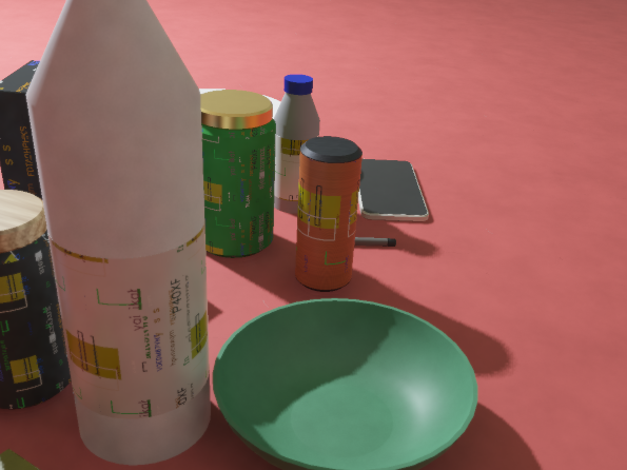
The bottle located at (291,136) or the jar located at (2,296), farther from camera? Return JSON.
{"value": "bottle"}

The bowl located at (345,390) or pixel (525,233), farther from camera? Return JSON.
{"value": "pixel (525,233)"}

Pixel (250,75) or pixel (424,196), farther from camera? Return JSON.
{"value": "pixel (250,75)"}

Pixel (299,374) or pixel (171,355), farther from camera? Return JSON.
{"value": "pixel (299,374)"}

Pixel (507,81) or pixel (567,310), farther from camera? Return JSON.
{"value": "pixel (507,81)"}

What's the 3D distance the bowl located at (345,390) to the jar located at (2,296)? (Unit: mm) Return JSON.
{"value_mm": 241}

